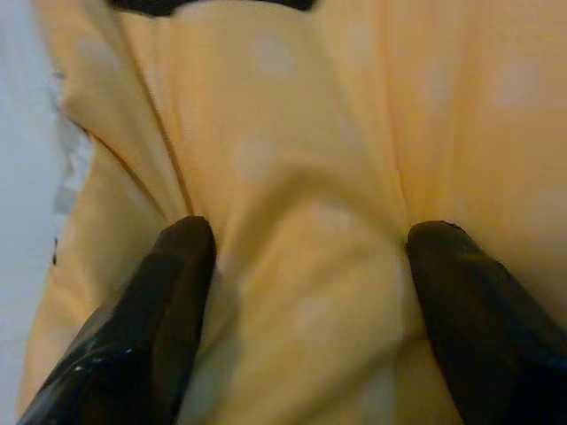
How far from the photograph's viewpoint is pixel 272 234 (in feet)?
0.30

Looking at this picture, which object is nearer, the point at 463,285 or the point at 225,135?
the point at 463,285

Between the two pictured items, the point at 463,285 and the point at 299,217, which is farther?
the point at 299,217

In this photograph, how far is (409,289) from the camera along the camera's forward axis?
0.294 ft

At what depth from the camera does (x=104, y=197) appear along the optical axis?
9.0 cm

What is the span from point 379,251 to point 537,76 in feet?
0.17

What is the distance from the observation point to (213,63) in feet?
0.32

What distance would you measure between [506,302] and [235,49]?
0.09m

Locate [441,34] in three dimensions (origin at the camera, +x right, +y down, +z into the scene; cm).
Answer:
(4.0, -4.6, 9.1)

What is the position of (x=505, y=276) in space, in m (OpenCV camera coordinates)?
(0.043, 0.012, 0.068)

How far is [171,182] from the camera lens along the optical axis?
98mm

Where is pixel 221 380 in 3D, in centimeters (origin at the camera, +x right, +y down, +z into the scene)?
(-1.4, 3.6, 7.8)

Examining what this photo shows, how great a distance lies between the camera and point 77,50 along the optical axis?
96 mm

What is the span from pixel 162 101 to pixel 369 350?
8.4 cm

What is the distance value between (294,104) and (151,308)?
0.207 ft

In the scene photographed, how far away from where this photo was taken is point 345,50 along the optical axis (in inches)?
4.21

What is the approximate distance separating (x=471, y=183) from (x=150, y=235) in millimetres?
84

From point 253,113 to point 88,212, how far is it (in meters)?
0.05

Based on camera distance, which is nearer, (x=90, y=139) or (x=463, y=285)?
(x=463, y=285)

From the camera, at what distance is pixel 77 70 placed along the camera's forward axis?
3.72 inches

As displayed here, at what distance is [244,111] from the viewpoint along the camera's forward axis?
9.5 centimetres
